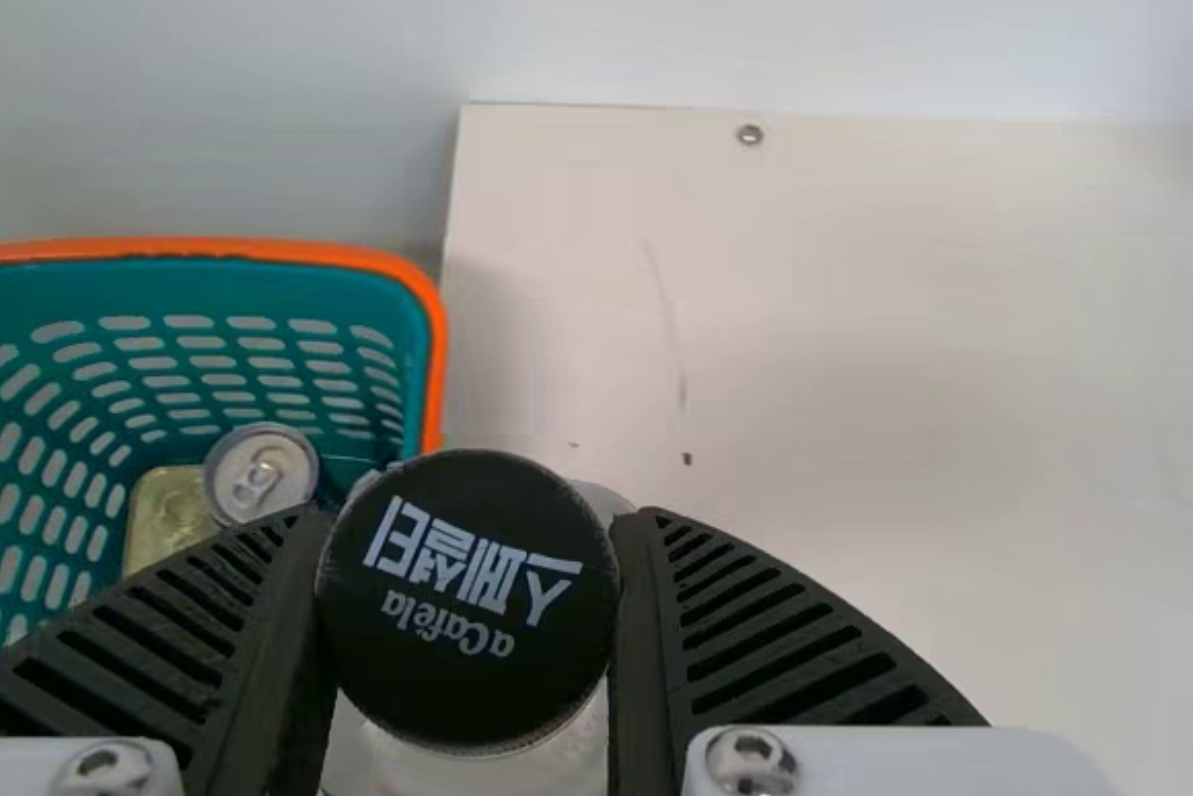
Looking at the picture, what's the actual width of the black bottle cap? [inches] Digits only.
1.5

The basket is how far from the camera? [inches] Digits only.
17.2

